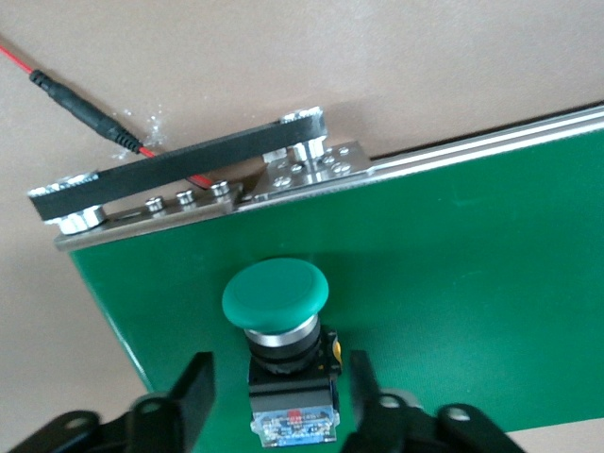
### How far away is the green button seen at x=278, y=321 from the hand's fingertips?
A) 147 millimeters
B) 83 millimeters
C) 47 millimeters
C) 47 millimeters

